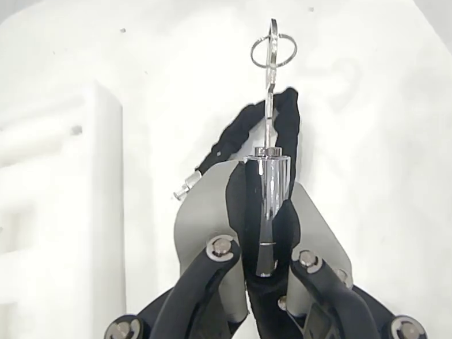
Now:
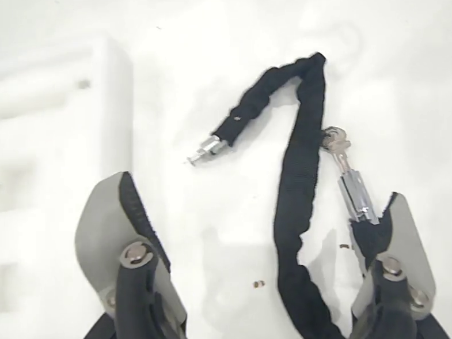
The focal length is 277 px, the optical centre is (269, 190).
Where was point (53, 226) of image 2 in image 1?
[49, 265]
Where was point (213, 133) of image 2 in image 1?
[197, 169]
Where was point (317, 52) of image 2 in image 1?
[289, 87]
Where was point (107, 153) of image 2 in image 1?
[98, 194]
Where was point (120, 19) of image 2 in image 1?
[111, 66]
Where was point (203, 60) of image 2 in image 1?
[187, 100]
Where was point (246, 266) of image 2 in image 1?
hidden
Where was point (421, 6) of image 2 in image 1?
[390, 35]
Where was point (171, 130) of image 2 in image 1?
[159, 168]
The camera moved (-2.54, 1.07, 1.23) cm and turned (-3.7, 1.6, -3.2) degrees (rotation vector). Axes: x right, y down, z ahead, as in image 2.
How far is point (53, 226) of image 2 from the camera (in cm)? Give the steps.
Match in image 1: (49, 265)
Lens distortion: too large to triangulate
Depth: about 22.5 cm
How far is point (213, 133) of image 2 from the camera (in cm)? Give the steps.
Match in image 1: (197, 169)
Lens distortion: small
Corrected for the turn = (197, 169) rotated by (3.7, -1.6, 3.2) degrees = (190, 146)
Shift in x = 190 - 213 = -23 px
Pixels from centre = 190 - 269 = -79 px
Depth = (focal length * move right - pixels from centre * move ahead) / shift = (277 * (-2.54) - (-79) * 1.23) / (-23) = (-703.58 - (-97.17)) / (-23) = -606.41 / (-23) = 26.4 cm
